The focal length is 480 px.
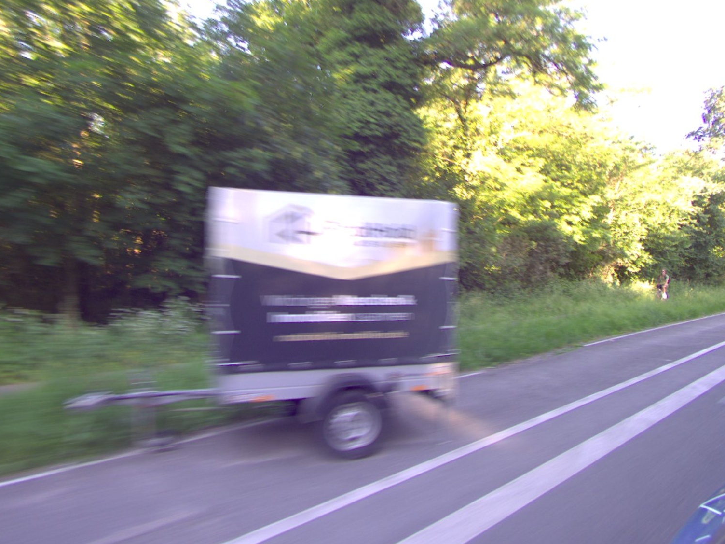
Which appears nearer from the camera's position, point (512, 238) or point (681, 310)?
point (681, 310)

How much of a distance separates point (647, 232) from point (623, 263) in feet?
7.27

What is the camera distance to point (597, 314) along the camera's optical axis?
522 inches

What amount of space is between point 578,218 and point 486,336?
60.5 ft

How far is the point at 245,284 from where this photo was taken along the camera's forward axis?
3.81 metres

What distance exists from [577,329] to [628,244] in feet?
62.4

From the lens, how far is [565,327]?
11.1 m

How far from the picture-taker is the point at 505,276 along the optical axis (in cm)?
2210

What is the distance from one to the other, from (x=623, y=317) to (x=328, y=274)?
12137 mm

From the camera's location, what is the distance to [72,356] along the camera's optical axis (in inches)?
292

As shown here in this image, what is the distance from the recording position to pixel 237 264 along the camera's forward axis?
12.4ft

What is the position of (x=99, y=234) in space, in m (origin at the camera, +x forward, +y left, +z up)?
(8.56, 4.87, 0.67)

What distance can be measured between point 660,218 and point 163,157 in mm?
29183

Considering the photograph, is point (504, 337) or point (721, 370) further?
point (504, 337)

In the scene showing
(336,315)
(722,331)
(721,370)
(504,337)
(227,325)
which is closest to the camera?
(227,325)

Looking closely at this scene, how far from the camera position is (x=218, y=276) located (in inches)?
148

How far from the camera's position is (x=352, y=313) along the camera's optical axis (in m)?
4.11

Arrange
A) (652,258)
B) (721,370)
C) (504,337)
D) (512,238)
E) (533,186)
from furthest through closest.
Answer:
(652,258), (512,238), (533,186), (504,337), (721,370)

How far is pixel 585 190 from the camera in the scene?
2484 cm

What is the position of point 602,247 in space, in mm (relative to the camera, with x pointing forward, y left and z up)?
(28038, -13470, 1313)

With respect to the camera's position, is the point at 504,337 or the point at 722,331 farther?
the point at 722,331

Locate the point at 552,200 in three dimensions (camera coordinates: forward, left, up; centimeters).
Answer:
(2175, -833, 307)

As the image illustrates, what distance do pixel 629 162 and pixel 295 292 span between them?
29.7 meters
